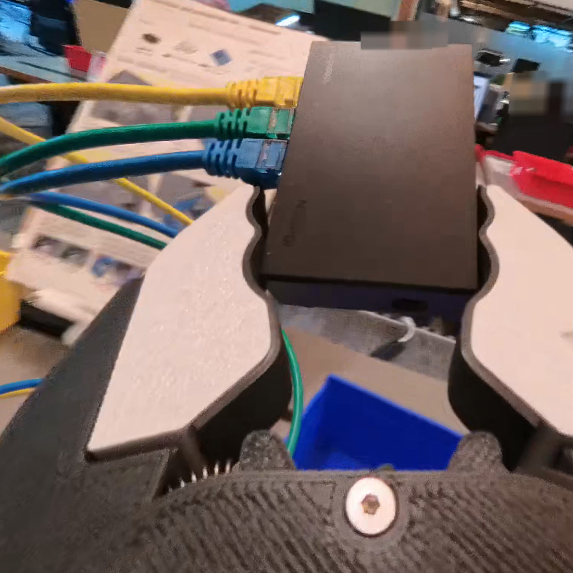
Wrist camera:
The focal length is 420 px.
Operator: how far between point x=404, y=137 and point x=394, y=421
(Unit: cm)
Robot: 47.7 cm
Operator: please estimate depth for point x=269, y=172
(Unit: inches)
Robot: 4.9 in
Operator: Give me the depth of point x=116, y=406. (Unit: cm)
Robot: 7.5 cm
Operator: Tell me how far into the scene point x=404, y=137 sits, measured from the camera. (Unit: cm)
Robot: 10.7 cm
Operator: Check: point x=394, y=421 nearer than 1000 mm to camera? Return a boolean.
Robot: true
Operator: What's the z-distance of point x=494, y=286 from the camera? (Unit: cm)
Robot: 8.2 cm
